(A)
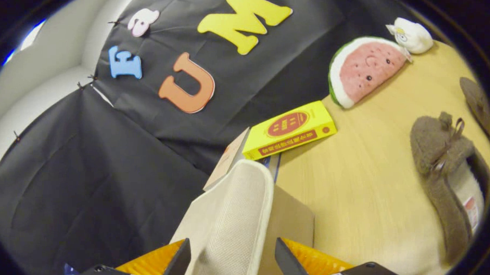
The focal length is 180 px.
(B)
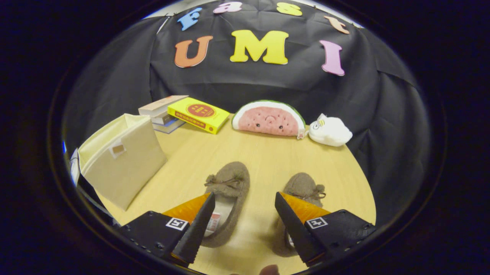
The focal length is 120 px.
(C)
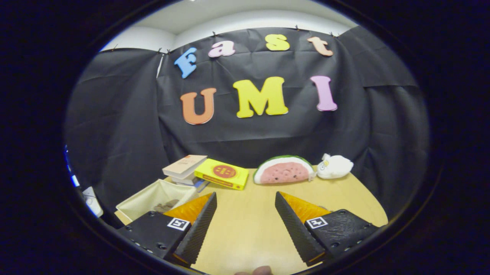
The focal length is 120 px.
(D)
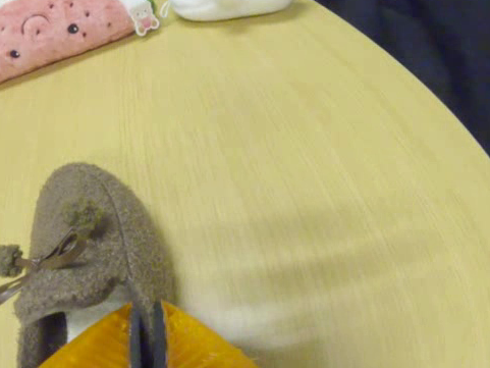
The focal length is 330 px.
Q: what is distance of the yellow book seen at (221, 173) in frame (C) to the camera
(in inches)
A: 22.7 inches
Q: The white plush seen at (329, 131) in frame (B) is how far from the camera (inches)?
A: 16.2 inches
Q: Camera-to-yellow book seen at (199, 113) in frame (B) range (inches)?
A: 19.4 inches
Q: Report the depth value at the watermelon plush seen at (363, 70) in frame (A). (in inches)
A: 13.1 inches
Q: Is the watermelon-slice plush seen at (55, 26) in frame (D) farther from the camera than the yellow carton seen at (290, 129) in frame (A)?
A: nope
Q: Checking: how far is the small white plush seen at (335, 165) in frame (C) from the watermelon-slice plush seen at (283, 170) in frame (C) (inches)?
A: 10.5 inches
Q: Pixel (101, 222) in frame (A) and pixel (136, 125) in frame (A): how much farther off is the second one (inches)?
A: 15.8 inches
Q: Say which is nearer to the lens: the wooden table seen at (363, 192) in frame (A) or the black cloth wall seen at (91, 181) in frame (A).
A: the wooden table
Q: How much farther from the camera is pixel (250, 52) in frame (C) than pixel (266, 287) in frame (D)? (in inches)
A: 20.6 inches
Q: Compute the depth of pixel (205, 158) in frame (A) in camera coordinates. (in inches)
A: 41.9 inches
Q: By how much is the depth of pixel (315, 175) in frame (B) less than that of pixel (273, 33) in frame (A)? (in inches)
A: 11.4 inches
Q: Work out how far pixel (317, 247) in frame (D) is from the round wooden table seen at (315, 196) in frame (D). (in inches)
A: 1.7 inches
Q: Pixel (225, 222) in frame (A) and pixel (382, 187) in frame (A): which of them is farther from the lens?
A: pixel (382, 187) in frame (A)
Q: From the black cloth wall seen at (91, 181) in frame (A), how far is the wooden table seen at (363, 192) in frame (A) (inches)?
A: 46.4 inches
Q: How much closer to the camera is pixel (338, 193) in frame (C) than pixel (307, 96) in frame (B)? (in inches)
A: 10.7 inches
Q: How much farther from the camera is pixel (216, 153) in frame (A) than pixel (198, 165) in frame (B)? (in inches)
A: 27.7 inches
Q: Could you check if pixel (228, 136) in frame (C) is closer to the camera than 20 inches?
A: nope
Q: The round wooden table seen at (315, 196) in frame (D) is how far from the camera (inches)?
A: 9.3 inches
